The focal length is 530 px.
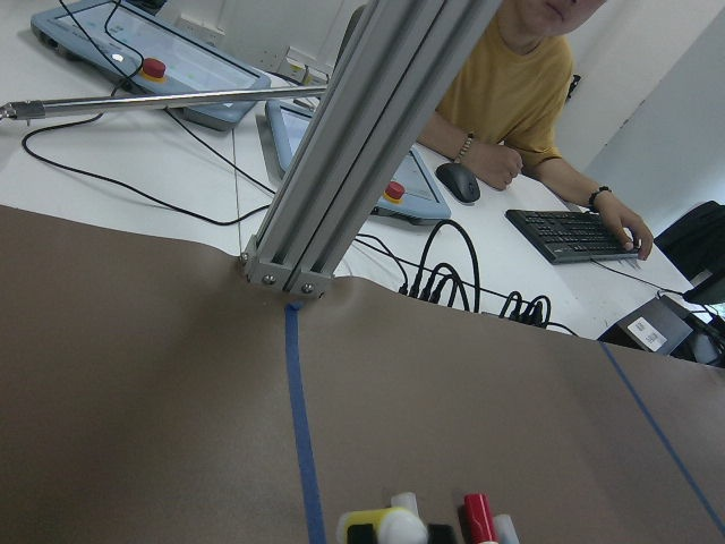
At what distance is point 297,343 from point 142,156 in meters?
0.392

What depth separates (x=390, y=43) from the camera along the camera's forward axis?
30.5 centimetres

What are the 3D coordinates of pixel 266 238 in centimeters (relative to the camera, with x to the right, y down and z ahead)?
(-6.9, -2.6, 37.8)

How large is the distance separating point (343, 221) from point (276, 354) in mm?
106

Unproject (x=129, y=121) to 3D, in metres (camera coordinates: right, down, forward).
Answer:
(-0.301, -0.197, 0.680)

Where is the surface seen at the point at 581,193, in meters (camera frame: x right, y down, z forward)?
(0.550, -0.203, 1.319)

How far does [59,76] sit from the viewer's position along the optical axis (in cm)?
67.6

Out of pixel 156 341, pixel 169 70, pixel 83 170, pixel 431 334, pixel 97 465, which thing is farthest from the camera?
pixel 169 70

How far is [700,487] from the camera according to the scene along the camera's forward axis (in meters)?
0.500

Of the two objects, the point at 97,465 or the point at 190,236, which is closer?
the point at 97,465

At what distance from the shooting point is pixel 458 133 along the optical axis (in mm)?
1151

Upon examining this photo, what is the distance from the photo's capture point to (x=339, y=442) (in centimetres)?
33.8

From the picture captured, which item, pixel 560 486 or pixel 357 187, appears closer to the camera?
pixel 357 187

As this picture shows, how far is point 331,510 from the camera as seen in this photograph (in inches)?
11.81

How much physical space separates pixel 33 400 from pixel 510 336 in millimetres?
415

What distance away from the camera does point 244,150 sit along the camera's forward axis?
76.5cm

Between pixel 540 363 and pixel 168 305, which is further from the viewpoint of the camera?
pixel 540 363

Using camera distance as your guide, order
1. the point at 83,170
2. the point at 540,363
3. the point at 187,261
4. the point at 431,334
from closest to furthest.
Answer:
the point at 187,261, the point at 431,334, the point at 540,363, the point at 83,170

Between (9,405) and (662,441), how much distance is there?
1.823 feet

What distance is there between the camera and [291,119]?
33.30 inches

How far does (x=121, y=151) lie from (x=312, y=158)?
391 mm

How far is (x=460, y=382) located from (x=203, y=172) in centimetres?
43.3

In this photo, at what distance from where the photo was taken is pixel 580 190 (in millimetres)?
1321
